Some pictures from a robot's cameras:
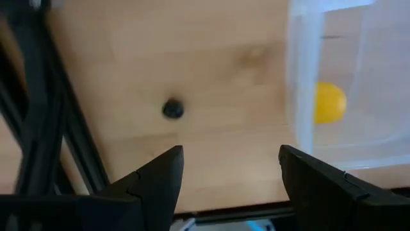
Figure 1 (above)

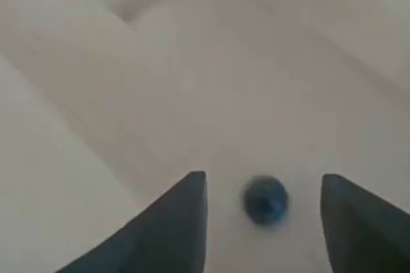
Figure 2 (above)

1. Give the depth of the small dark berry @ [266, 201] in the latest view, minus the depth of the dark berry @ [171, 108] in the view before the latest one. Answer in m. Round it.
-0.08 metres
